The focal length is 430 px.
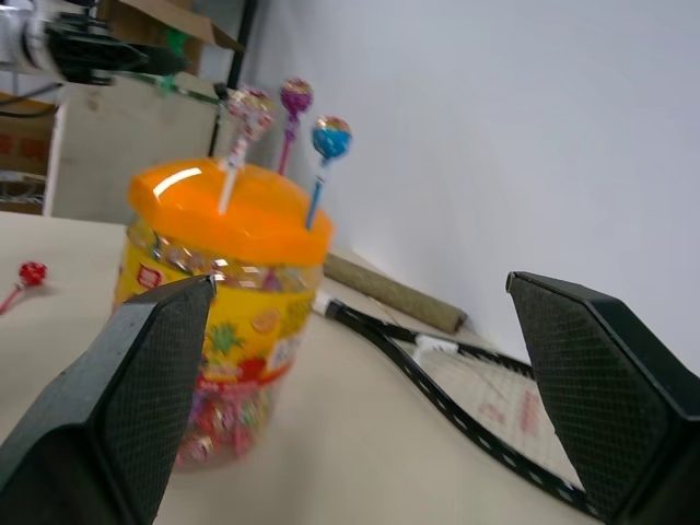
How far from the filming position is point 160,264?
0.855 ft

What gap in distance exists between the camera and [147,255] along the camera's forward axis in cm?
26.4

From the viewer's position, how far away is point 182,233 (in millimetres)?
253

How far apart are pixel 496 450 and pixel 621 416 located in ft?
1.33

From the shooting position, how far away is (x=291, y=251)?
273 millimetres

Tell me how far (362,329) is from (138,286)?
35.0 centimetres

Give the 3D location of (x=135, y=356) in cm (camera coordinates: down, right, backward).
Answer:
(1.4, -3.1, -6.4)

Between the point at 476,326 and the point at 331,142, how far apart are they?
58.7 cm

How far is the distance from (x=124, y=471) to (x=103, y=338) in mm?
20

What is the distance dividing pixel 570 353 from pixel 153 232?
243 mm

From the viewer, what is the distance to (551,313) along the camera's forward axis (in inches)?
3.29

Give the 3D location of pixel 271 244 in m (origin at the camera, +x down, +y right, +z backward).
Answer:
(-0.009, -0.043, -0.262)

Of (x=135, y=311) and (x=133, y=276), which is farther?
(x=133, y=276)

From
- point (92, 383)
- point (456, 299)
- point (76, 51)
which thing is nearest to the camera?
point (92, 383)

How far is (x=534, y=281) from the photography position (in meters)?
0.09

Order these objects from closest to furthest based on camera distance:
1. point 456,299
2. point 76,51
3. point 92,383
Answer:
1. point 92,383
2. point 76,51
3. point 456,299

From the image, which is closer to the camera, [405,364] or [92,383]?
[92,383]

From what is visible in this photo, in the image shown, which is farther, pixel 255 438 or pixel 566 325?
pixel 255 438

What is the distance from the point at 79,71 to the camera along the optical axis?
38.6cm

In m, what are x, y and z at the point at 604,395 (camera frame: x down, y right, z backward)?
(0.022, 0.042, -0.067)

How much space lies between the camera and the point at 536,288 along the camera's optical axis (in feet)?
0.29

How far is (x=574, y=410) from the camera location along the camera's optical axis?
0.07m
